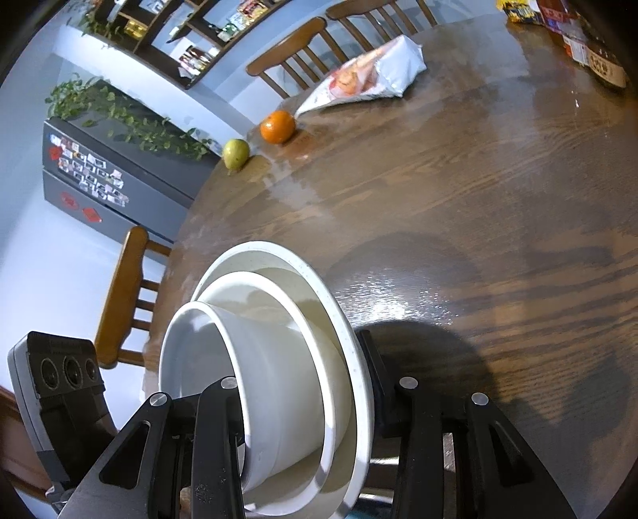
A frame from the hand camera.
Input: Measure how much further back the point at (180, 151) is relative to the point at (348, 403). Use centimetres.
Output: The point at (180, 151) sits 99.8 centimetres further back.
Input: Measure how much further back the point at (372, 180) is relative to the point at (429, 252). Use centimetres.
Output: The point at (372, 180) sits 5.7 centimetres further back.
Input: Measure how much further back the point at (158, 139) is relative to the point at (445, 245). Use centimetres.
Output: The point at (158, 139) sits 81.8 centimetres further back.
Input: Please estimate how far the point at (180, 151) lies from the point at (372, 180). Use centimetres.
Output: approx 131.3 centimetres
